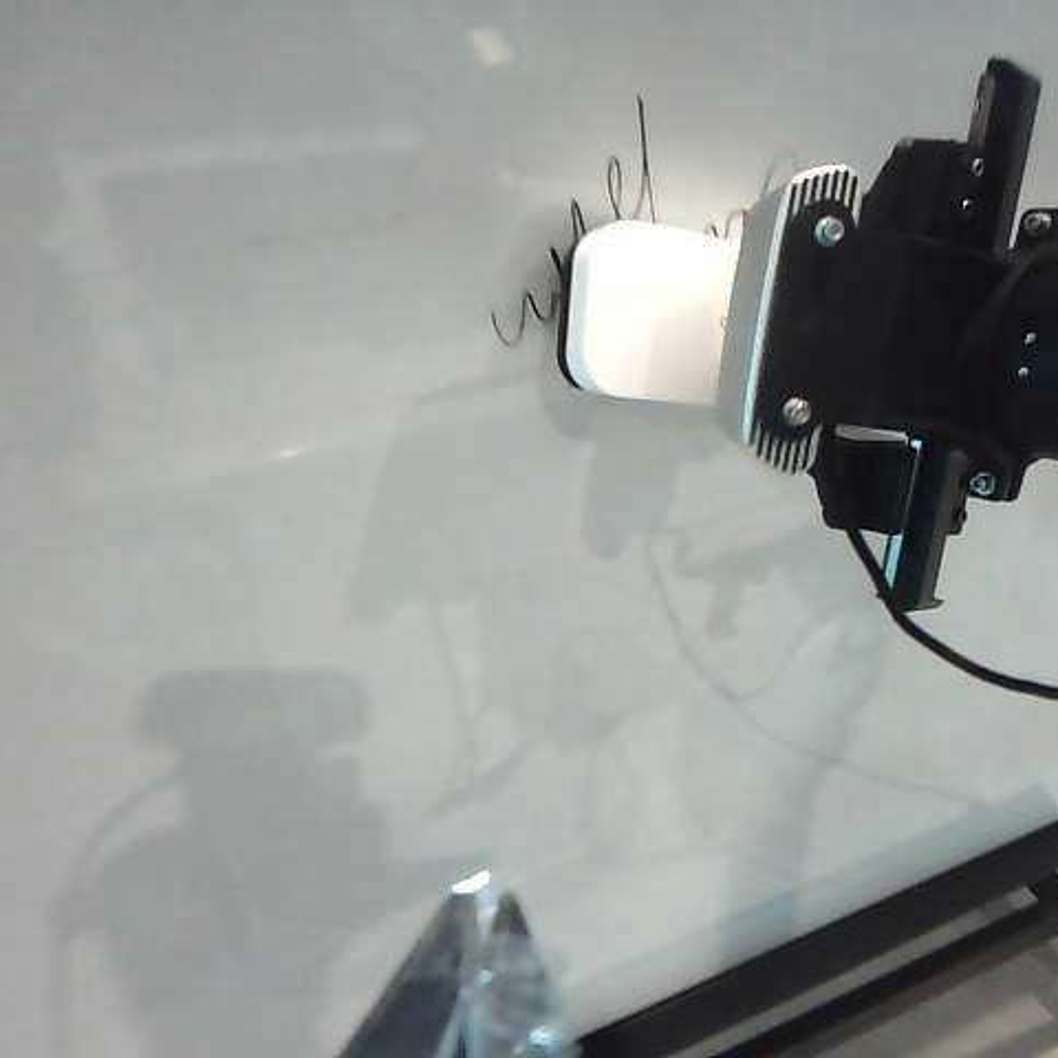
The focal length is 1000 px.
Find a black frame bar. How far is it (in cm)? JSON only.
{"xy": [915, 924], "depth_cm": 69.6}
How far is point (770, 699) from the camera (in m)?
0.540
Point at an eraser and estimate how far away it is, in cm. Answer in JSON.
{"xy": [649, 311], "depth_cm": 38.1}
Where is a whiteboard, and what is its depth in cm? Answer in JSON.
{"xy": [190, 441], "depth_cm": 34.1}
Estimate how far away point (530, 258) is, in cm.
36.1
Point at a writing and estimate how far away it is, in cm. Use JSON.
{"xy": [576, 217], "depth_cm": 36.1}
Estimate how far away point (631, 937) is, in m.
0.585
